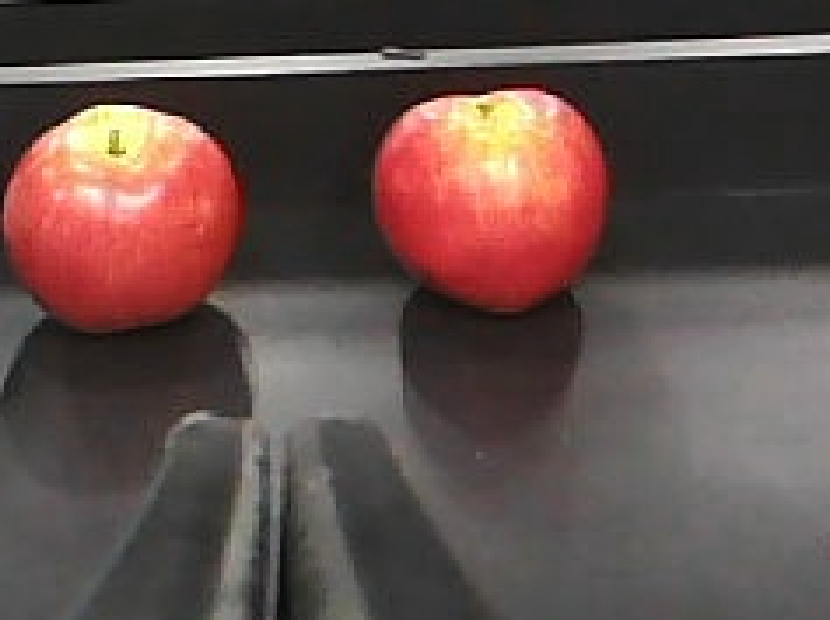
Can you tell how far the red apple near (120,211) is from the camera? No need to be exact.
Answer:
68 cm
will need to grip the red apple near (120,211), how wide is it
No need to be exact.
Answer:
10 cm
